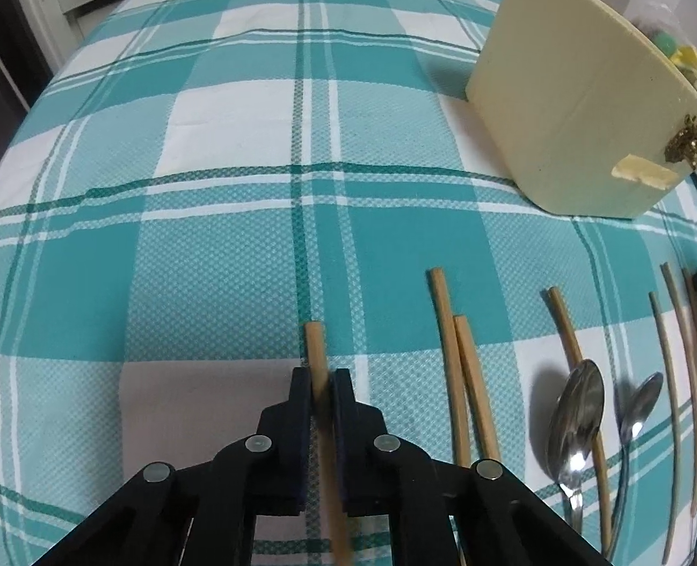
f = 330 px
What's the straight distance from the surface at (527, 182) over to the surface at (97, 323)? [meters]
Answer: approx 0.238 m
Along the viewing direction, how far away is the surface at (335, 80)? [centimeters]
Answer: 19.4 cm, roughly.
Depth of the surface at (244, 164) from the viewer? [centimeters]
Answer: 15.8 cm, roughly.
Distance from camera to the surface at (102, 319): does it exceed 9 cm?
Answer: Yes.
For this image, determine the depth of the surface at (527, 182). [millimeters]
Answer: Its depth is about 170 mm.
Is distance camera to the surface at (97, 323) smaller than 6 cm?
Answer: No.
